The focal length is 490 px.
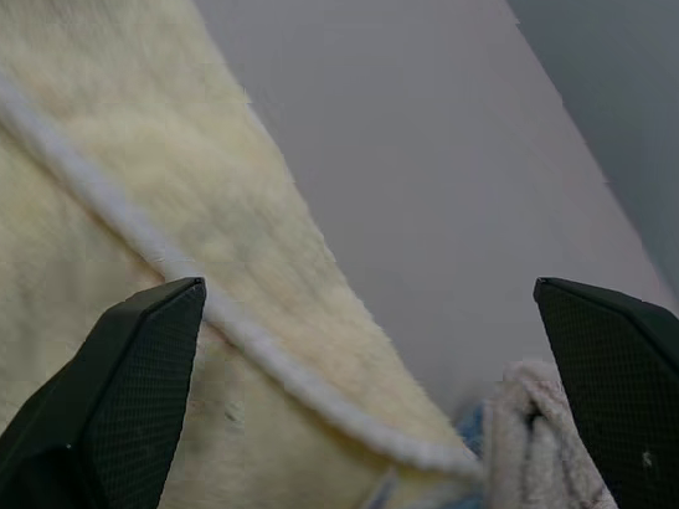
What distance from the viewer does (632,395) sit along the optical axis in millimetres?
75

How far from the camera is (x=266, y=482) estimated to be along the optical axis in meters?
0.131

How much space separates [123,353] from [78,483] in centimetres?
1.7

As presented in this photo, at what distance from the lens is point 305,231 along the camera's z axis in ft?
0.591

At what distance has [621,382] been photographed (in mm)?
78

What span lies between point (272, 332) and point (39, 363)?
6.4cm

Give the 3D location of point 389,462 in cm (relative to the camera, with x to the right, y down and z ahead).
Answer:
(1.5, 6.4, 15.3)

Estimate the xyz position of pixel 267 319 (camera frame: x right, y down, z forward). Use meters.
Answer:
(-0.022, 0.020, 0.148)

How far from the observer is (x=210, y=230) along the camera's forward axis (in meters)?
0.144

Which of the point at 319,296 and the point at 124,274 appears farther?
the point at 319,296

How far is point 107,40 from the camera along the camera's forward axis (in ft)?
0.475

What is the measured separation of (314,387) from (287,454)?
20mm

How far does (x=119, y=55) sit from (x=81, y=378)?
0.119 meters

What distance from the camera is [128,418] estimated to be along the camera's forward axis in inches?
2.65

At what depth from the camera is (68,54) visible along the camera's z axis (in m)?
0.133

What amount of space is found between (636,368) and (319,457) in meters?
0.094

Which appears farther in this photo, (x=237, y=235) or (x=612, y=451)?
(x=237, y=235)

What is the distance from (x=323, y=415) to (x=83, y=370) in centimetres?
9.0

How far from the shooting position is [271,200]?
0.564 ft

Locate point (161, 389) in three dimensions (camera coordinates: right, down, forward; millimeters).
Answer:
(-29, 22, 80)

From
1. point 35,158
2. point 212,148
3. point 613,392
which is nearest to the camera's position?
point 613,392

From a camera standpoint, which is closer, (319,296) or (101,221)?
(101,221)

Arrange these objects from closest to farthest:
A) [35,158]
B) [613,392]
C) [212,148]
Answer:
1. [613,392]
2. [35,158]
3. [212,148]
